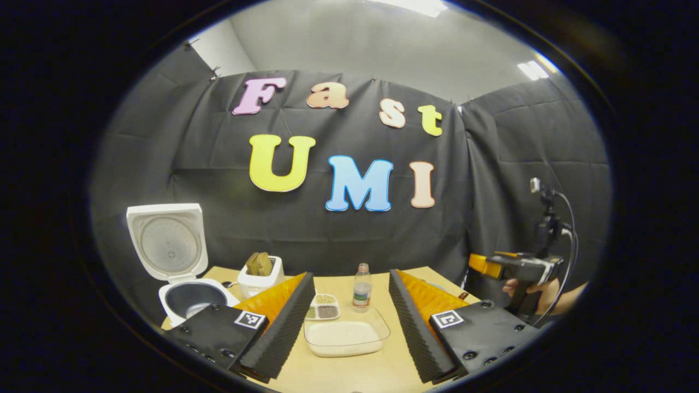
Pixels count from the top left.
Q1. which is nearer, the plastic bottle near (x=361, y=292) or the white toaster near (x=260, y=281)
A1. The white toaster.

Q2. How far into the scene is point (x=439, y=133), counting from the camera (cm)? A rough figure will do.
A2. That's 106 centimetres.

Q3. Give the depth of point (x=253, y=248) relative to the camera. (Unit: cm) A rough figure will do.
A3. The camera is 82 centimetres from point (x=253, y=248).

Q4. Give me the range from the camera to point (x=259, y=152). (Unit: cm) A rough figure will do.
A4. Its depth is about 80 centimetres.

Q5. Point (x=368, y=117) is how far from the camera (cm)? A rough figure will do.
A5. Close to 95 centimetres.

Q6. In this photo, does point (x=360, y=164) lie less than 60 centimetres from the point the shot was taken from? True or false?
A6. false

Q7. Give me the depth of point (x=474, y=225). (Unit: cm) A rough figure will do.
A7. About 95 centimetres.

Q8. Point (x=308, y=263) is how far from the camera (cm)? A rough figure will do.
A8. Estimated at 91 centimetres.

